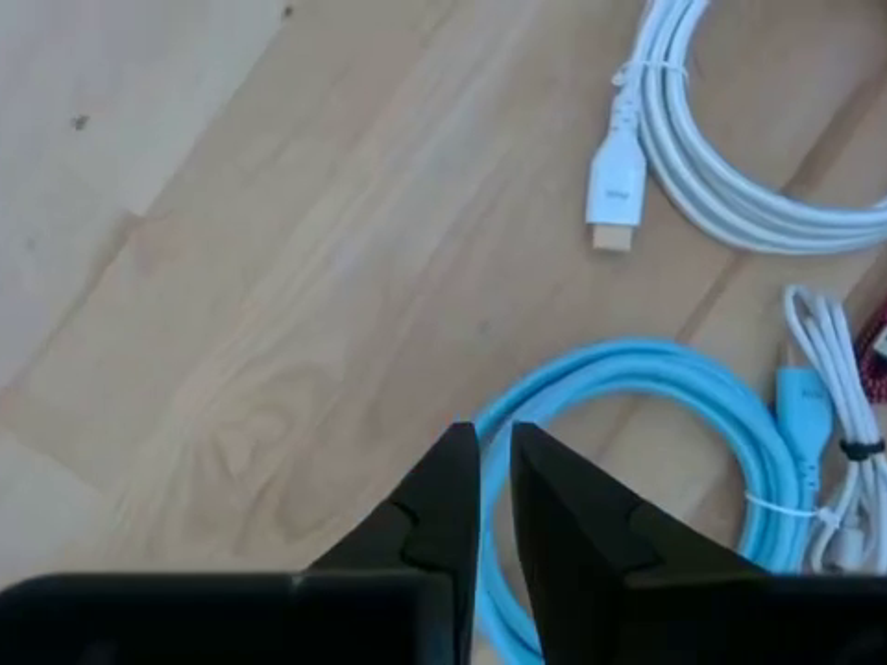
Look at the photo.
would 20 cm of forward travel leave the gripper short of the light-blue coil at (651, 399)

Nope

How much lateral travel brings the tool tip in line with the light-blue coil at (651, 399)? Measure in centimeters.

7.3 to the right

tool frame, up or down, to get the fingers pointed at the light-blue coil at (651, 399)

down

